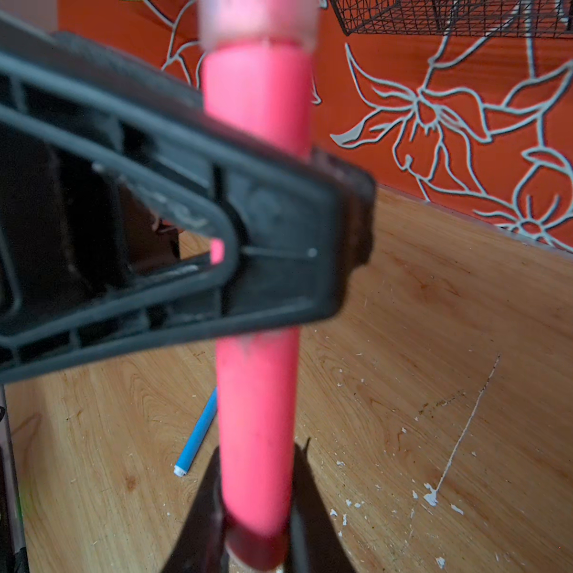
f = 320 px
> If the two objects were actually the same size, which would look bigger in the image, the blue pen at x=198, y=434 or the red-pink pen at x=255, y=34? Return JSON.
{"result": "the red-pink pen"}
> Suppose the blue pen at x=198, y=434 gets flicked horizontally so it leaves the picture as soon as possible. Does it go right or left? Return JSON.
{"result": "left"}
> Would it be accurate to say the blue pen at x=198, y=434 is farther from the camera than the red-pink pen at x=255, y=34? Return JSON.
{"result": "yes"}
